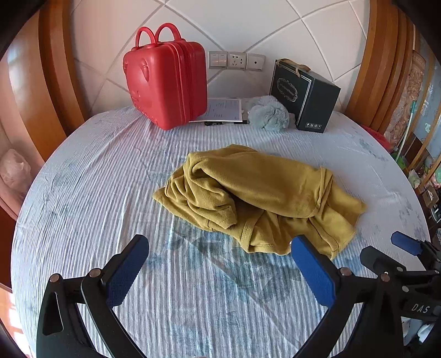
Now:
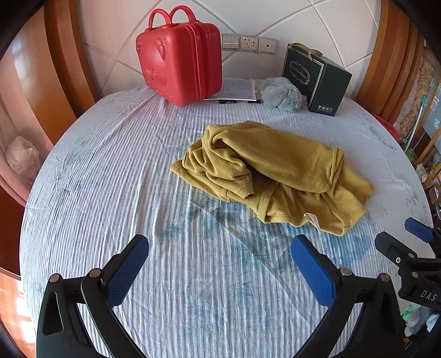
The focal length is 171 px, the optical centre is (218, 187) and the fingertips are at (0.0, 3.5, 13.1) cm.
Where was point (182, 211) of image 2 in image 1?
[164, 241]
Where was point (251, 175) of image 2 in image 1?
[234, 204]
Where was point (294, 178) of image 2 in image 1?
[279, 204]
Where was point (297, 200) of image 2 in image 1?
[283, 227]
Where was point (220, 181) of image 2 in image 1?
[202, 211]
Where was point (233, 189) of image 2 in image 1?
[214, 220]
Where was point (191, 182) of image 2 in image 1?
[173, 211]
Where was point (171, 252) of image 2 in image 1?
[154, 282]
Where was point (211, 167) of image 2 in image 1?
[193, 196]
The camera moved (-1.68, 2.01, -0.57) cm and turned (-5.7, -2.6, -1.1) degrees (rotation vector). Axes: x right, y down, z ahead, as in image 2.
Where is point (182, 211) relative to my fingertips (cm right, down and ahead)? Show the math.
Same point in image 1: (164, 241)
Lens distortion: too large to triangulate
Depth ≈ 27.1 cm
Right of the camera ≈ -5.9 cm
Down from the camera ≈ 3.8 cm
Offset = (right, down, depth) - fingertips = (-5.9, 3.8, 27.1) - (0.0, 3.5, 13.1) = (-5.9, 0.3, 14.0) cm
Between the fingers? no
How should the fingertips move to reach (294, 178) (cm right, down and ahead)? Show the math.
Same point in image 1: (279, 204)
Lens distortion: too large to triangulate
Depth ≈ 28.2 cm
Right of the camera ≈ 13.4 cm
Down from the camera ≈ -1.6 cm
Offset = (right, down, depth) - fingertips = (13.4, -1.6, 28.2) - (0.0, 3.5, 13.1) = (13.4, -5.1, 15.1) cm
Between the fingers? no
